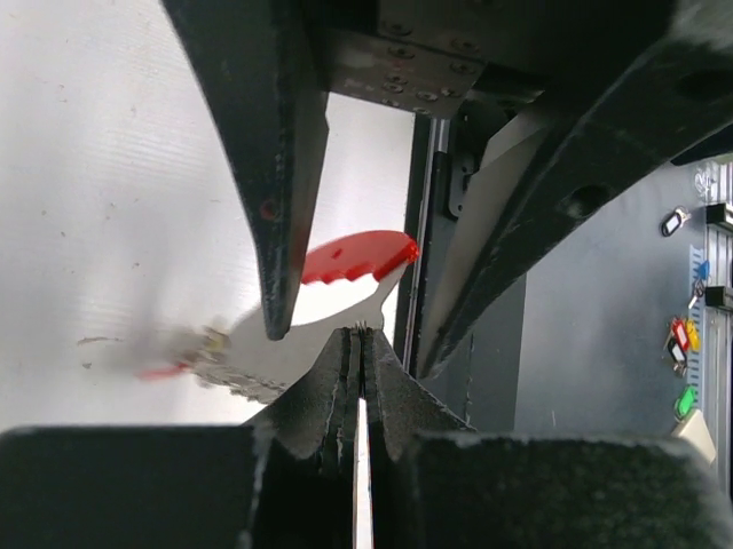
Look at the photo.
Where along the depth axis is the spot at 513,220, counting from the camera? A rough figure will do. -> 4 inches
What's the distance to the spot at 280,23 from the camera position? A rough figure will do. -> 3 inches
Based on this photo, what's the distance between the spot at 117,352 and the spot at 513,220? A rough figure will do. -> 12 inches
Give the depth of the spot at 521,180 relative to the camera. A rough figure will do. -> 4 inches
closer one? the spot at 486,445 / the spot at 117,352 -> the spot at 486,445
